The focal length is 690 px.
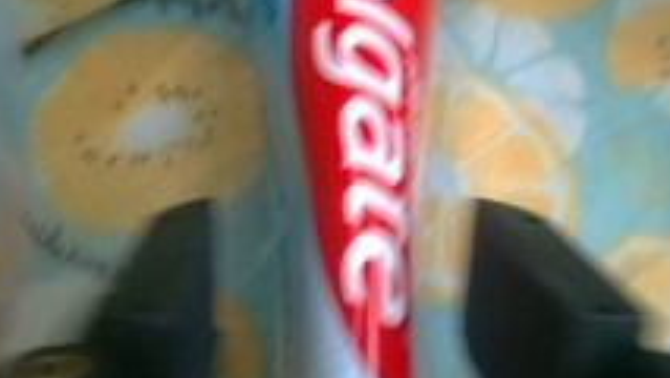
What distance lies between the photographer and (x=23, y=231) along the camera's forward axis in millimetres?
122

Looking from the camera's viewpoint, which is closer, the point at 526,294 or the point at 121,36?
the point at 526,294

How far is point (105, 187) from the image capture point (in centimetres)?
12.7

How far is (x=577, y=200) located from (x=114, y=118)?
0.093m

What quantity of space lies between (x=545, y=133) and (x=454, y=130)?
1.9 centimetres

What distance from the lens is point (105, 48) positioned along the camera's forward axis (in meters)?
0.138

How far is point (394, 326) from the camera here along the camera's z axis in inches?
2.94

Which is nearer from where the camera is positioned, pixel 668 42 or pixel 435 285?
pixel 435 285

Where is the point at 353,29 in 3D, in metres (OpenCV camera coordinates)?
(0.002, -0.019, 0.084)

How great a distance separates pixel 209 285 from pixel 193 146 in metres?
0.051

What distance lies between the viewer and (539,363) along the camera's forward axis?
0.256 ft

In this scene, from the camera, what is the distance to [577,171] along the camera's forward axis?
0.142 meters

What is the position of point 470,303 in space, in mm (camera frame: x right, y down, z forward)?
(18, 16, 95)

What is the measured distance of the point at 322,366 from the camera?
0.238 ft

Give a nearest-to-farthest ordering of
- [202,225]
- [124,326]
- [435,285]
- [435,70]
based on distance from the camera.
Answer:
[124,326], [202,225], [435,285], [435,70]

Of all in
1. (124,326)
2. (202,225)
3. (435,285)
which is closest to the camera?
(124,326)

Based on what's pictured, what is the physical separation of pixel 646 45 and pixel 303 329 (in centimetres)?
11.5

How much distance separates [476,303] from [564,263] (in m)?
0.015

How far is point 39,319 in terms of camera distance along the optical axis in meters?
0.097

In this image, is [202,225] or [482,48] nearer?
[202,225]

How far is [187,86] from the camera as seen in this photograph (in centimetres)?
13.7

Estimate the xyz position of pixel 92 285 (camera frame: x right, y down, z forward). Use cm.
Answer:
(-4.0, 1.6, 10.8)
